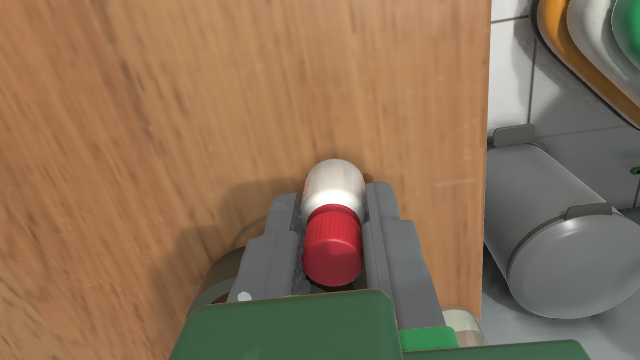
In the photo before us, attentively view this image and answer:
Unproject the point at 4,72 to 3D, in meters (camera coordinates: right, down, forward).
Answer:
(-0.134, -0.046, 0.158)

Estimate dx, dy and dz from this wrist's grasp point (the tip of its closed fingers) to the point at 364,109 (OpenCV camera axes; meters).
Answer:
(0.012, -0.045, 0.001)

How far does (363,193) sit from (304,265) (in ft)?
0.14

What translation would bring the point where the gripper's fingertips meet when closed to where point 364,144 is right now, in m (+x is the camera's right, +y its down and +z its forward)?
(0.013, -0.031, 0.008)

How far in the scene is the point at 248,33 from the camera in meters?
0.15

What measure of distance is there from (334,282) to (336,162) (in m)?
0.06

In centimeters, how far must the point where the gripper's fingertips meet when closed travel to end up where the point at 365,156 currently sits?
3.1

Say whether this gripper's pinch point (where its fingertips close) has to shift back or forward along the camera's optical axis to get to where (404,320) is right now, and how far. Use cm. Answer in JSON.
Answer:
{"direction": "back", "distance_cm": 7.2}

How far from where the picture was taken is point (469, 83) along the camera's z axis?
0.15 metres

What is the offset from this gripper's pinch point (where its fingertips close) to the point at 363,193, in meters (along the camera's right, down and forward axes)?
(0.011, -0.010, -0.006)

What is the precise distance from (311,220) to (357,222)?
18mm

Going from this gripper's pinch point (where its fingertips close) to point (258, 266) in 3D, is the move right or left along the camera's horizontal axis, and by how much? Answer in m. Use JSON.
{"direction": "left", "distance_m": 0.025}

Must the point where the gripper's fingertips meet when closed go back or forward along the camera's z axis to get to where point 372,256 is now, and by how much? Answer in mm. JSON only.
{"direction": "back", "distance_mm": 48}

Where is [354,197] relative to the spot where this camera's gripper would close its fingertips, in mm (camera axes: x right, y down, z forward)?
(7, -9, -15)

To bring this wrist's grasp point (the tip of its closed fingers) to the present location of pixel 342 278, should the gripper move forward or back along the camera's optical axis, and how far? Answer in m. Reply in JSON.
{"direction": "back", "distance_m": 0.031}

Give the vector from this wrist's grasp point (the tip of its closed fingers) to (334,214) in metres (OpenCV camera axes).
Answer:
(-0.001, -0.003, -0.025)

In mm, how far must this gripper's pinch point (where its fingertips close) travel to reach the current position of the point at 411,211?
44

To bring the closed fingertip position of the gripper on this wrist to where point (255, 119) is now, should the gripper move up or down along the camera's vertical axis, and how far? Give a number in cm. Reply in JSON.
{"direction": "up", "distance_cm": 4.2}

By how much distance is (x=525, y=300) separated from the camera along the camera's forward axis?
71.7 cm

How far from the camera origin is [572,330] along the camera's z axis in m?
0.74
